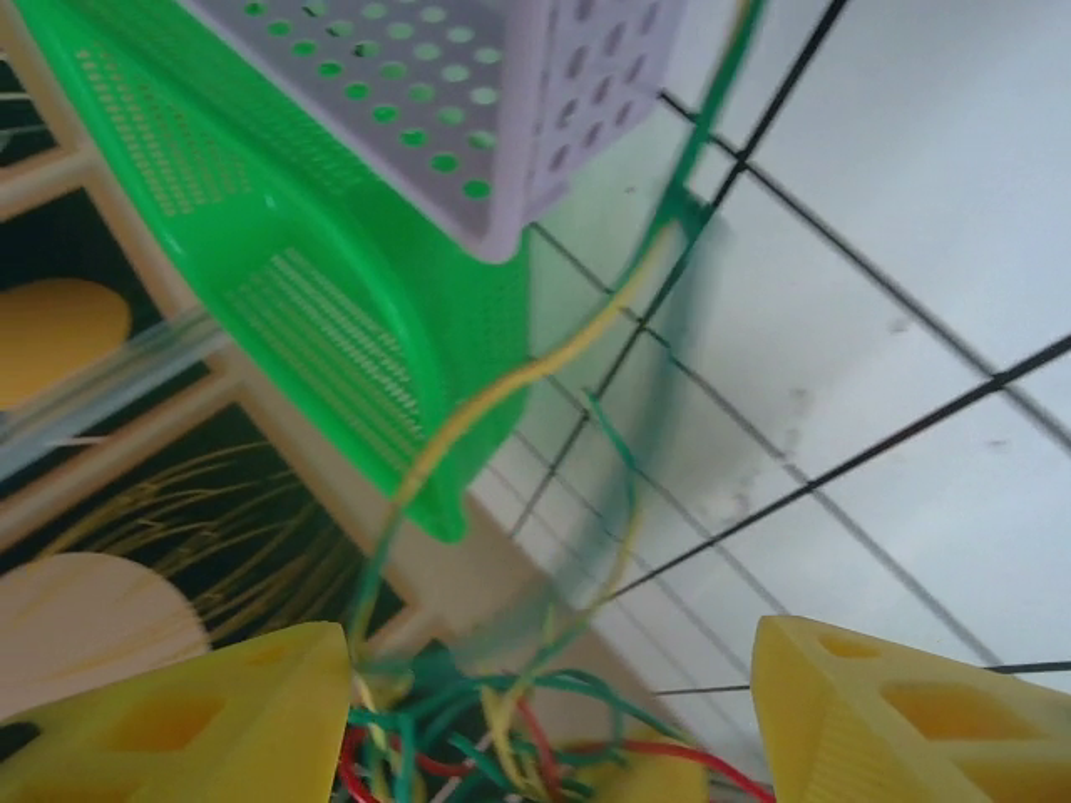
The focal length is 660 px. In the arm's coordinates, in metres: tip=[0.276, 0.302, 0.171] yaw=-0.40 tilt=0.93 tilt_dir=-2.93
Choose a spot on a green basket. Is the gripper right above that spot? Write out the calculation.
Green basket: at (203, 116)
Going straight down, the gripper lands at: (1029, 180)
Error right in the image ≈ -0.245 m
Error up in the image ≈ -0.040 m (measured parallel to the ground, though from here the point appears above the landing spot)
Image right, in the arm's axes = (cos(yaw), sin(yaw)) = (cos(-0.40), sin(-0.40)) = (0.921, -0.389)
Image up, in the arm's axes = (-sin(yaw), cos(yaw)) = (0.389, 0.921)
Move = error right × image right + error up × image up = -0.245 × (0.921, -0.389) + (-0.040) × (0.389, 0.921) = (-0.241, 0.058) m
Goal = tip + move = (0.276, 0.302) + (-0.241, 0.058) = (0.035, 0.360) m
Distance to move = √((-0.241)² + 0.058²) = 0.248 m
Lined up (within 0.02 m)? 0.248 ≥ 0.02, so no
